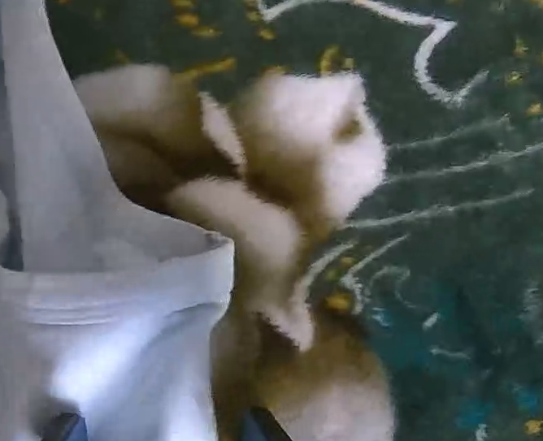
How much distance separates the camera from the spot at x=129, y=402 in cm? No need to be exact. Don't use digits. Thirteen centimetres
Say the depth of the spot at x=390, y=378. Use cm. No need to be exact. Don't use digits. Fifteen centimetres
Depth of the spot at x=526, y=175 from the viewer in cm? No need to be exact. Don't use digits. Sixteen centimetres
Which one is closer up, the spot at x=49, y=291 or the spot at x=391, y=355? The spot at x=49, y=291
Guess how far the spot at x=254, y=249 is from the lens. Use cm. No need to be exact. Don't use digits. Seventeen centimetres
